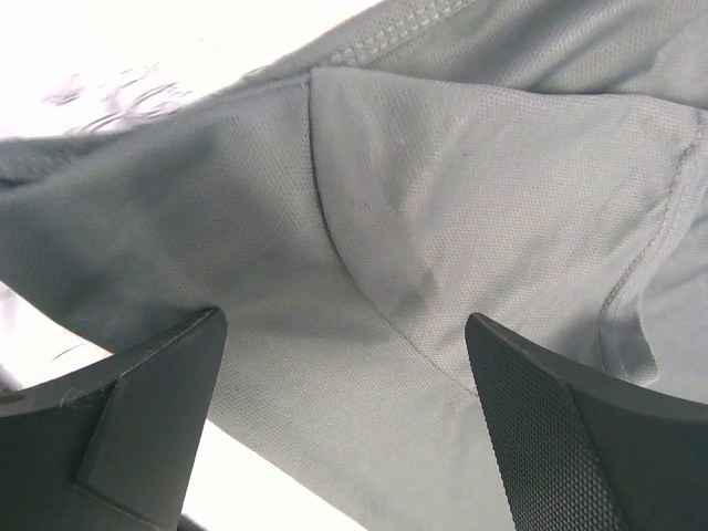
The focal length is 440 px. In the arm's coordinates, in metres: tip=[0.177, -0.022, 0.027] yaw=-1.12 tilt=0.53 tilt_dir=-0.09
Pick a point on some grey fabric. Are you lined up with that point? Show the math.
Grey fabric: pixel (352, 209)
Spot straight below the gripper: (329, 301)
Error right in the picture: about 0.007 m
Error up in the picture: about 0.035 m
Picture right, in the arm's axes = (cos(yaw), sin(yaw)) = (cos(-1.12), sin(-1.12)) = (0.436, -0.900)
Picture up, in the arm's axes = (-sin(yaw), cos(yaw)) = (0.900, 0.436)
Move = error right * picture right + error up * picture up = 0.007 * (0.436, -0.900) + 0.035 * (0.900, 0.436) = (0.035, 0.009) m
Goal = tip + move = (0.177, -0.022) + (0.035, 0.009) = (0.212, -0.013) m
Distance to move = sqrt(0.035^2 + 0.009^2) = 0.036 m
Lined up (within 0.02 m)? 0.036 >= 0.02, so no
